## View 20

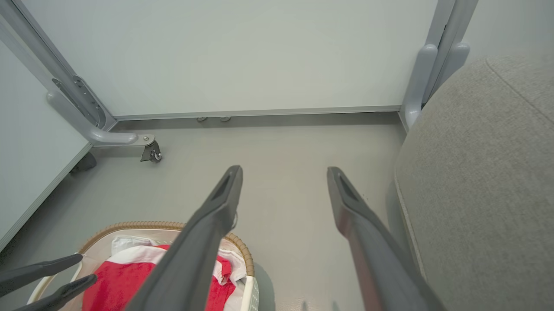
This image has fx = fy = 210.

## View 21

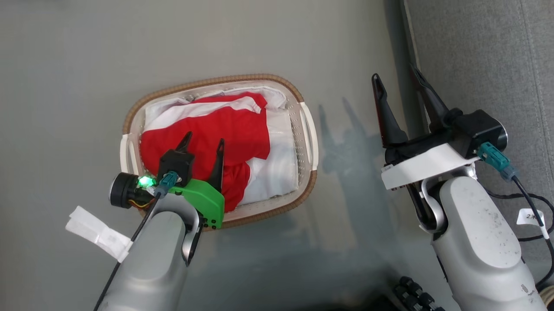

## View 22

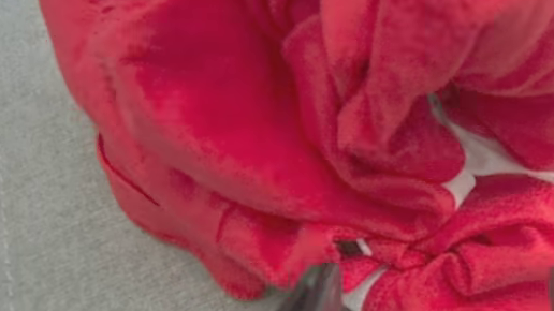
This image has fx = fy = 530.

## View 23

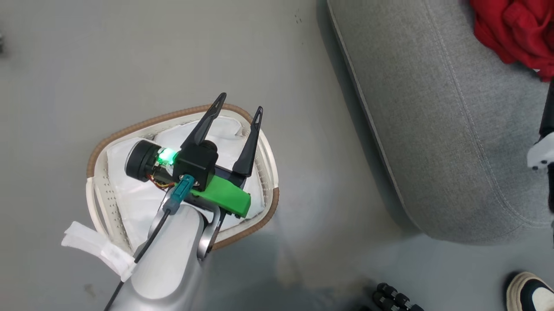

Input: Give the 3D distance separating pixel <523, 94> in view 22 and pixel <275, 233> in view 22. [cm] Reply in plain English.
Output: In the real scene, pixel <523, 94> in view 22 and pixel <275, 233> in view 22 are separated by 7.0 centimetres, point to point.
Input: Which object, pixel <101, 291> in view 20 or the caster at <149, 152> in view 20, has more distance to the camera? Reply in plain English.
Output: As for pixel <101, 291> in view 20 and the caster at <149, 152> in view 20, the farther away is the caster at <149, 152> in view 20.
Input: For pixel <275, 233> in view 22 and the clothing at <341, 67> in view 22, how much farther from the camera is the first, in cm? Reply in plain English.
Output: The range offset of pixel <275, 233> in view 22 beyond the clothing at <341, 67> in view 22 is 3.7 centimetres.
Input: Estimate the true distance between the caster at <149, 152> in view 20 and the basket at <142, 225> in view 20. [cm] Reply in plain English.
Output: The estimated distance from the basket at <142, 225> in view 20 to the caster at <149, 152> in view 20 is 34.1 centimetres.
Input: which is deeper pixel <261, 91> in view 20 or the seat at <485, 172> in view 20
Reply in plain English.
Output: Between pixel <261, 91> in view 20 and the seat at <485, 172> in view 20, the more distant from the lens is pixel <261, 91> in view 20.
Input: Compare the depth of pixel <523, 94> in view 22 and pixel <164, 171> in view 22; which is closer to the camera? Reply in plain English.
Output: Of the two, pixel <523, 94> in view 22 and pixel <164, 171> in view 22, the one nearest the camera is pixel <523, 94> in view 22.
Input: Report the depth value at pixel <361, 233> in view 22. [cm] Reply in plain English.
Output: Pixel <361, 233> in view 22 is at a depth of 13.0 centimetres.
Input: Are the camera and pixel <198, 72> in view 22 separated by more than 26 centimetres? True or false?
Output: false
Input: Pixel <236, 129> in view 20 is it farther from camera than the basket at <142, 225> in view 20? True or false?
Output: true
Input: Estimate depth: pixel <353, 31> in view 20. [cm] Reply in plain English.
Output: Pixel <353, 31> in view 20 is at a depth of 45.3 centimetres.
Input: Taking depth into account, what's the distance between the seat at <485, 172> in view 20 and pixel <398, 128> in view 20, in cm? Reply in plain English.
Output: The direct distance between the seat at <485, 172> in view 20 and pixel <398, 128> in view 20 works out to 47.4 centimetres.
